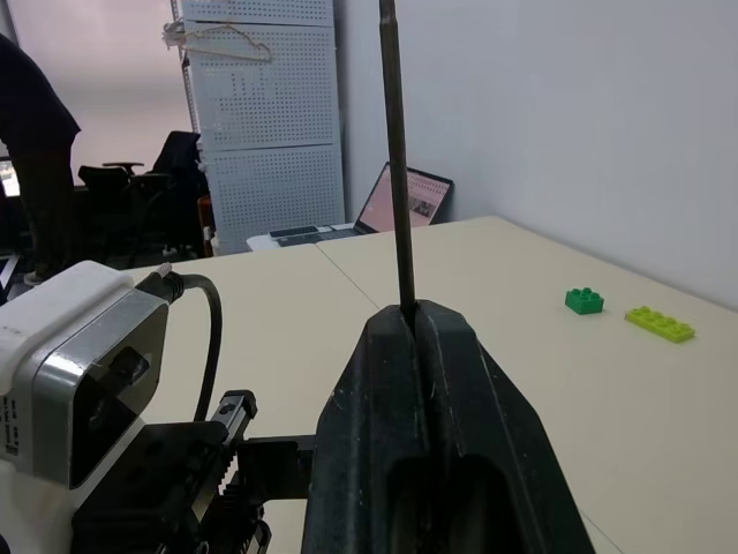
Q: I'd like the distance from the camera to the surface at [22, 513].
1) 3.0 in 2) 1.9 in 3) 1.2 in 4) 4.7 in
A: 4)
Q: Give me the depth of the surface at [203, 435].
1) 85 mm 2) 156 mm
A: 2)
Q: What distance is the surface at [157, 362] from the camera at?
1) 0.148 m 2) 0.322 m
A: 1)
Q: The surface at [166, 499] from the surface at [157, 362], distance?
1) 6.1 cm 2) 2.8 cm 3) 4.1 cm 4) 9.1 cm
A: 3)
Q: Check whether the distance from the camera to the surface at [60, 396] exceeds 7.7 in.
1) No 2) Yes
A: 1)
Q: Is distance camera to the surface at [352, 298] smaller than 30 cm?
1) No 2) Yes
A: 1)
